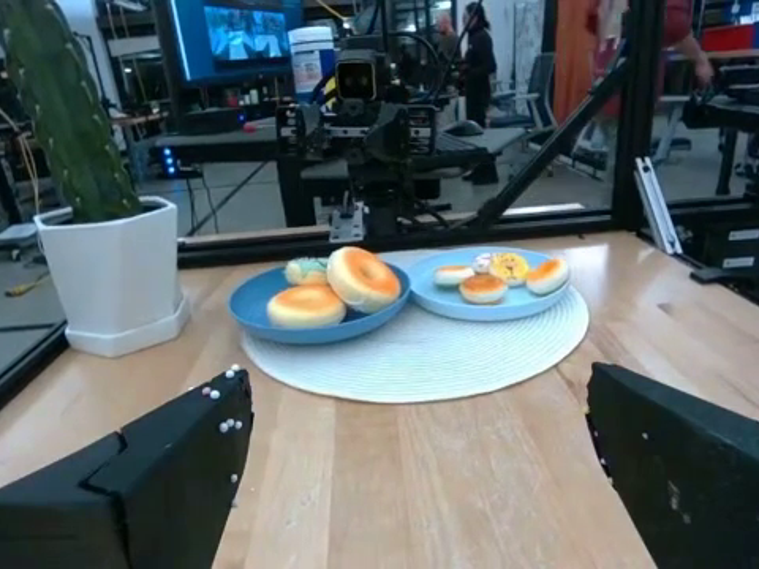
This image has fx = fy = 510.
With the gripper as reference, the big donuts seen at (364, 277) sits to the left.
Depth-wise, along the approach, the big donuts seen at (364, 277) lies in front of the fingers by 40.8cm.
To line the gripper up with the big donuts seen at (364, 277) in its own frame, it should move 1.5cm left and 11.5cm down.
